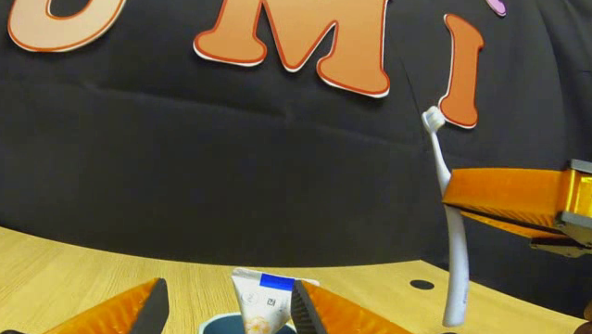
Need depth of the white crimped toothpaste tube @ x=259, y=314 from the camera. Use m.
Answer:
0.169
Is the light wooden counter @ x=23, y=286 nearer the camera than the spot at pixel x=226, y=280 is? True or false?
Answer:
True.
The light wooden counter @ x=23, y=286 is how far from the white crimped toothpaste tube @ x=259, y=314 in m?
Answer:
0.387
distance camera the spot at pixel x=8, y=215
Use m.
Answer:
0.383
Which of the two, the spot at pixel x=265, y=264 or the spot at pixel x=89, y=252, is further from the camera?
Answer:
spot at pixel x=265, y=264
